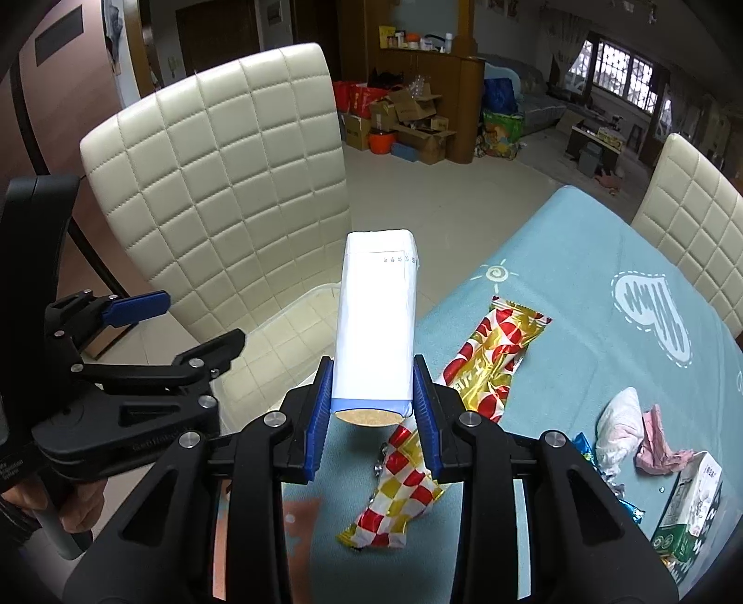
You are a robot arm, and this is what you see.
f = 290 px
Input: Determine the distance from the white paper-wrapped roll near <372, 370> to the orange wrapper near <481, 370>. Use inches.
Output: 4.3 inches
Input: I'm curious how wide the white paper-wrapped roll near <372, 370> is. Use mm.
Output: 31 millimeters
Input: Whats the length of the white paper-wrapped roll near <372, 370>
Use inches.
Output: 3.4 inches
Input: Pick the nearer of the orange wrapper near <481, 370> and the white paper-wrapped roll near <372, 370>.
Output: The white paper-wrapped roll
